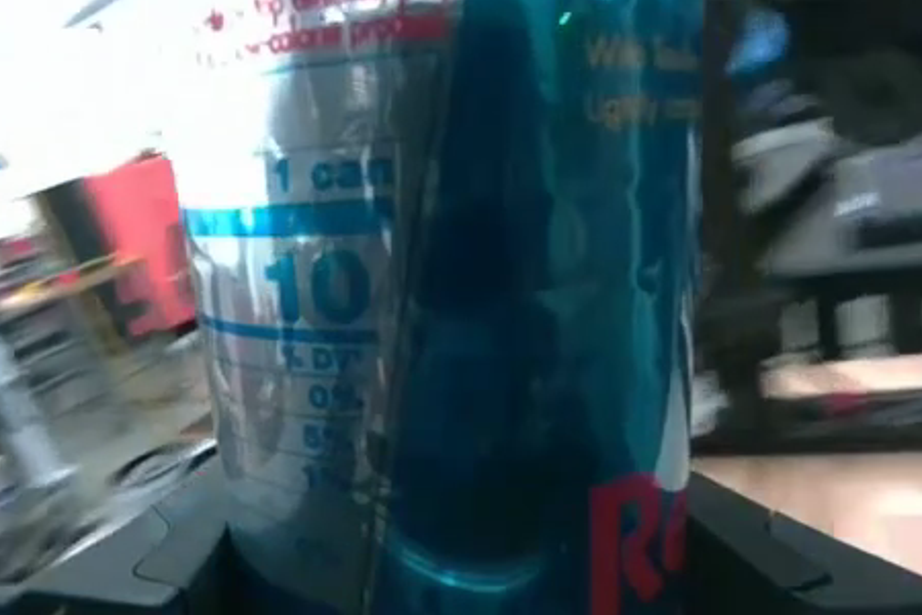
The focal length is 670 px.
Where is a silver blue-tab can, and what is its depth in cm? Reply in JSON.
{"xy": [431, 128], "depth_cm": 5.5}
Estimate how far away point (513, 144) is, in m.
0.06
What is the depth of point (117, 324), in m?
4.34
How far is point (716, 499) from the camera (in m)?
0.08
